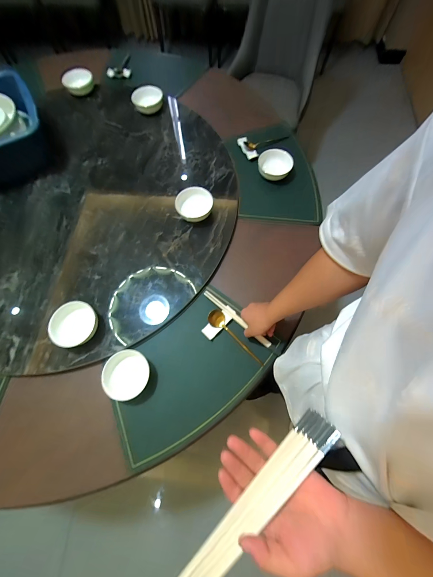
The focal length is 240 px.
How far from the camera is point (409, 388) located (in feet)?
0.712

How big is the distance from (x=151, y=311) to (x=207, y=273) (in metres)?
0.199

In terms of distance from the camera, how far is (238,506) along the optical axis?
0.978 feet

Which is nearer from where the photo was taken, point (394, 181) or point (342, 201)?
point (394, 181)

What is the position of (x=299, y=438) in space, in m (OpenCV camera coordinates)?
(0.109, 0.199, 0.315)

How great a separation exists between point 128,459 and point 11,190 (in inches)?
36.84

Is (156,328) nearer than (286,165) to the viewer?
Yes

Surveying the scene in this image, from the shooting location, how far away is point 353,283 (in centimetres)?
42.6

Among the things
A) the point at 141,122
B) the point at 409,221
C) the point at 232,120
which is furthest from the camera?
the point at 232,120

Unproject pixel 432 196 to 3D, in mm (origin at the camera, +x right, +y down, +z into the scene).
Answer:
(178, -76, 196)

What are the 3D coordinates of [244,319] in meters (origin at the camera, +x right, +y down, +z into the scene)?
(0.076, 0.084, 0.648)

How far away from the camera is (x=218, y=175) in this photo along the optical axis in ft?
2.824

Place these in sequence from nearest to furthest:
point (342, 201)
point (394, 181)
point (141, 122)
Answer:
point (394, 181)
point (342, 201)
point (141, 122)

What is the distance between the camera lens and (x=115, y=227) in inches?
30.91

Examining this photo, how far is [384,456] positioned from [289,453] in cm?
10.9

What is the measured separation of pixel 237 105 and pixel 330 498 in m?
1.282

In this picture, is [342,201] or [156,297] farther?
[156,297]

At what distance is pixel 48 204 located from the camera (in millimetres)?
820

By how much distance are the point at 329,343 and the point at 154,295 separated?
1.574 feet

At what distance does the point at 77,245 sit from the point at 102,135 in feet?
1.615

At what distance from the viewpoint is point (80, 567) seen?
1.160m

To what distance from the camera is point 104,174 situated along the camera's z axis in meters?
0.870

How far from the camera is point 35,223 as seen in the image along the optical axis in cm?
80.2
